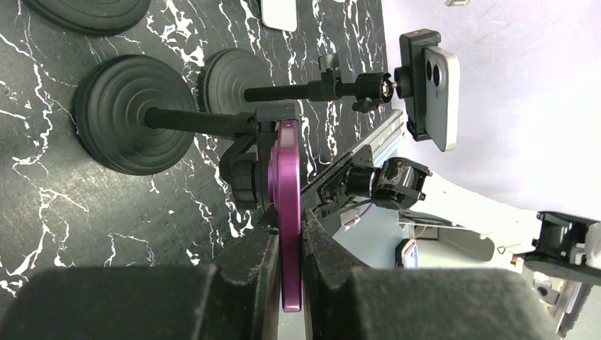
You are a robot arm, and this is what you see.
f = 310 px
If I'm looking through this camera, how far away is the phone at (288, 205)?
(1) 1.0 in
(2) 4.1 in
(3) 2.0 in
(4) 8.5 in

(2) 4.1 in

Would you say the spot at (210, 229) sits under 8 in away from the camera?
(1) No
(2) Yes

(1) No

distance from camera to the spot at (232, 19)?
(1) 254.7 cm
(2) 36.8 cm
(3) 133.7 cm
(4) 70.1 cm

(2) 36.8 cm

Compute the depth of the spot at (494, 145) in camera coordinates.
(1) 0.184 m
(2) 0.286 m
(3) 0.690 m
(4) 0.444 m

(3) 0.690 m

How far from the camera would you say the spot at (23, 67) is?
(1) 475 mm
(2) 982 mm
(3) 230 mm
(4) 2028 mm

(3) 230 mm

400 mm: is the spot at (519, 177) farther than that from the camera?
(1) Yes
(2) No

(1) Yes

